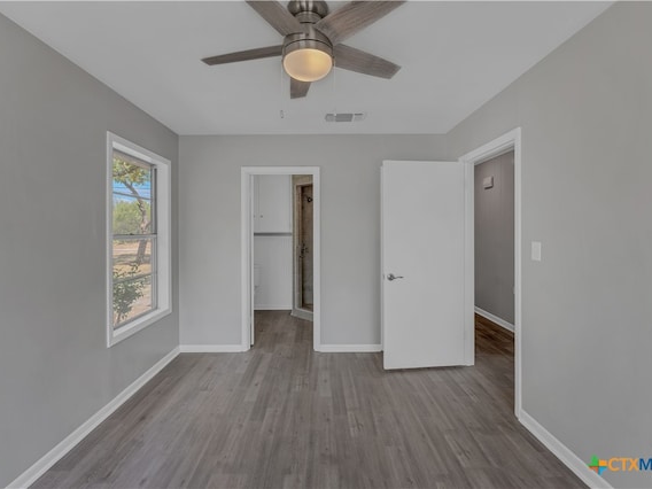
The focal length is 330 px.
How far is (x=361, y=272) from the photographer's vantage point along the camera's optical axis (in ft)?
12.4

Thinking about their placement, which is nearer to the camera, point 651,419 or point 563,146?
point 651,419

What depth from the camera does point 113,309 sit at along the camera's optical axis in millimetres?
2563

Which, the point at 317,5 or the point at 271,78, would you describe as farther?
the point at 271,78

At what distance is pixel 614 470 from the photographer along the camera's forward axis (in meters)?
1.68

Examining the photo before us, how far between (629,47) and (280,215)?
485 centimetres

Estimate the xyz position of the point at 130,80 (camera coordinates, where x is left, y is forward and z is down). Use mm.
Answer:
(1438, 2382, -1200)

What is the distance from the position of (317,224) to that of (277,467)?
2.39m

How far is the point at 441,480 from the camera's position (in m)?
1.84

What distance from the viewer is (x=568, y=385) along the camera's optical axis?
1.99m

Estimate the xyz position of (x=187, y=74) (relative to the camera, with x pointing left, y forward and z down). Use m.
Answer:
(0.97, 2.28, -1.19)

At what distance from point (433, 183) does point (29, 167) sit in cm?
309

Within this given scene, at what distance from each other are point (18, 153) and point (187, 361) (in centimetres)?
249

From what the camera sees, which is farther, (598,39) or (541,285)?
(541,285)

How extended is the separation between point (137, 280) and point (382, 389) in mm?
2500

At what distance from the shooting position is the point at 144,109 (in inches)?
116

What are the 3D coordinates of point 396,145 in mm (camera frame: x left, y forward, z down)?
(-797, 3764, -1127)

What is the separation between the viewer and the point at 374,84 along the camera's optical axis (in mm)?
2485

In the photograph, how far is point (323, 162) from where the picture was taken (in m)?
3.74

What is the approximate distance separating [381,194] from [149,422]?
2.86m

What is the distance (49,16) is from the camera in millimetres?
1669

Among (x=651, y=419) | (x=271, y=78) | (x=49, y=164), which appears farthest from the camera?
(x=271, y=78)

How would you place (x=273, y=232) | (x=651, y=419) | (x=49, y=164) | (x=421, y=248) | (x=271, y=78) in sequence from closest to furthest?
(x=651, y=419)
(x=49, y=164)
(x=271, y=78)
(x=421, y=248)
(x=273, y=232)
